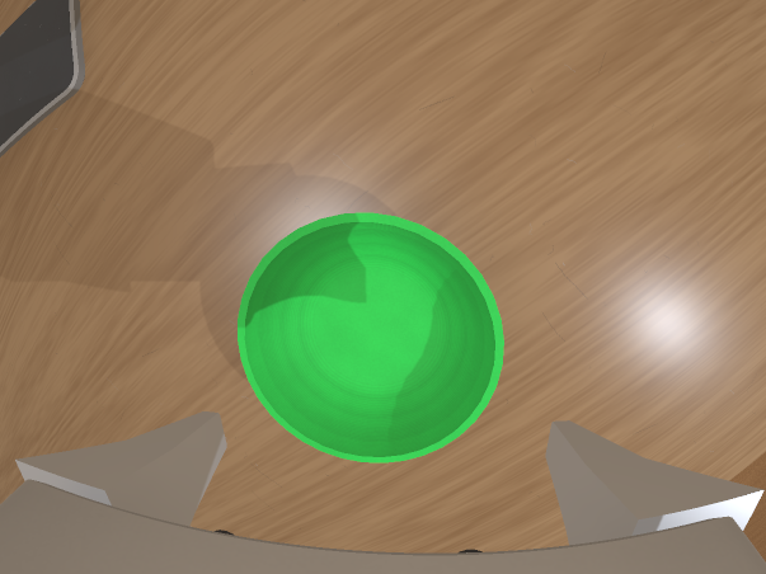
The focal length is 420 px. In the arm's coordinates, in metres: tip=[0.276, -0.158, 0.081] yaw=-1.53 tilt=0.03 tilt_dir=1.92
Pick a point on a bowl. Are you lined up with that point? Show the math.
Bowl: at (370, 338)
Spot straight below the gripper: (400, 345)
Gap right in the picture ≈ -0.012 m
Gap up in the picture ≈ 0.002 m
Picture right, in the arm's axes = (cos(yaw), sin(yaw)) = (cos(-1.53), sin(-1.53)) = (0.041, -0.999)
Picture up, in the arm's axes = (-sin(yaw), cos(yaw)) = (0.999, 0.041)
Move = gap right × picture right + gap up × picture up = -0.012 × (0.041, -0.999) + 0.002 × (0.999, 0.041) = (0.002, 0.012) m
New position = tip + move = (0.276, -0.158) + (0.002, 0.012) = (0.278, -0.146) m
Distance to move = √(0.002² + 0.012²) = 0.012 m
Lined up (within 0.02 m)? 0.012 < 0.02, so yes
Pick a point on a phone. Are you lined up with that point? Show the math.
Phone: at (36, 69)
Spot straight below the gripper: (400, 345)
Gap right in the picture ≈ -0.190 m
Gap up in the picture ≈ 0.145 m
Picture right, in the arm's axes = (cos(yaw), sin(yaw)) = (cos(-1.53), sin(-1.53)) = (0.041, -0.999)
Picture up, in the arm's axes = (-sin(yaw), cos(yaw)) = (0.999, 0.041)
Move = gap right × picture right + gap up × picture up = -0.190 × (0.041, -0.999) + 0.145 × (0.999, 0.041) = (0.137, 0.196) m
New position = tip + move = (0.276, -0.158) + (0.137, 0.196) = (0.413, 0.038) m
Distance to move = √(0.137² + 0.196²) = 0.239 m
Lined up (within 0.02 m)? 0.239 ≥ 0.02, so no
